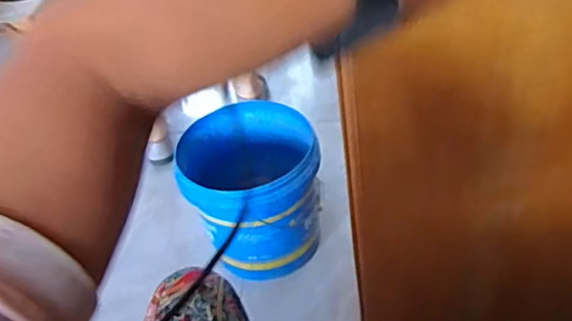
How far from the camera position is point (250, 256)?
110.9 centimetres

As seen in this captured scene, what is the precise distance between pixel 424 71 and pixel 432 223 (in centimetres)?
15.4

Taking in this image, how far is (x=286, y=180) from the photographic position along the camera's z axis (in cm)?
103.3

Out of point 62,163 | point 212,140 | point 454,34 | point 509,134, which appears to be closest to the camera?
point 62,163

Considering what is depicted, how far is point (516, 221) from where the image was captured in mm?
479

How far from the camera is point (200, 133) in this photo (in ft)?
4.021

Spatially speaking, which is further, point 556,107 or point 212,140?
point 212,140

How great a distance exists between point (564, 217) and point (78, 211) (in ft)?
1.297

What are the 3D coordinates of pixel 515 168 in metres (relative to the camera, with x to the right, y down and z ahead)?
(0.178, 0.006, 0.441)

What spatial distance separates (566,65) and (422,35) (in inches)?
3.85

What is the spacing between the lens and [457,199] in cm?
46.8

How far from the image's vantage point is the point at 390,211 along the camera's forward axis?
0.485 meters

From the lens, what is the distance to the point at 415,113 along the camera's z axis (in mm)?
417

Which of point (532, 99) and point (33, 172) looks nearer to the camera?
point (33, 172)

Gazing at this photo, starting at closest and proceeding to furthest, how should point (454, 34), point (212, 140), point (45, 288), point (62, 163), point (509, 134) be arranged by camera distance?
point (45, 288)
point (62, 163)
point (454, 34)
point (509, 134)
point (212, 140)

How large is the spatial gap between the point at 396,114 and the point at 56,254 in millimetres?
273

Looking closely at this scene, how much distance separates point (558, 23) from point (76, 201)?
298 mm

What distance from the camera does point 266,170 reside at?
48.55 inches

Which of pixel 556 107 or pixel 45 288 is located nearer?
pixel 45 288

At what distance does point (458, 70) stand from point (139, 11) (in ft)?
0.743

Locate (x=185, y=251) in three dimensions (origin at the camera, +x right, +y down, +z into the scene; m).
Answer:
(-0.212, 0.196, 1.232)

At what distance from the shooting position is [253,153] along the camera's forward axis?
122.8 cm

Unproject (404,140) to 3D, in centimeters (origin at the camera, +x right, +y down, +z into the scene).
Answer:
(9.0, -1.4, 43.3)
